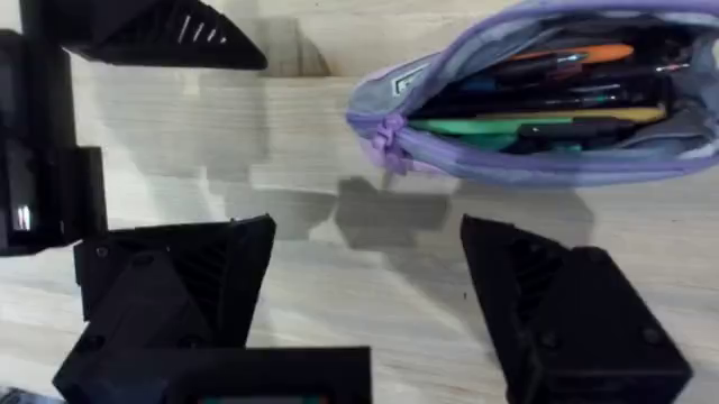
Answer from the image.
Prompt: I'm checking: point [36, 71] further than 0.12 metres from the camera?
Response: yes

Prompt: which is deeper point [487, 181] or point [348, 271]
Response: point [348, 271]

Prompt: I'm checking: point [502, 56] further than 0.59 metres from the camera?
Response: no

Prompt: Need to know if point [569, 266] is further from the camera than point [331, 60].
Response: no

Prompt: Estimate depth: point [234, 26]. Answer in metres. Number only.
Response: 0.232

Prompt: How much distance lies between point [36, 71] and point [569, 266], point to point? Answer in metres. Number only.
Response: 0.235

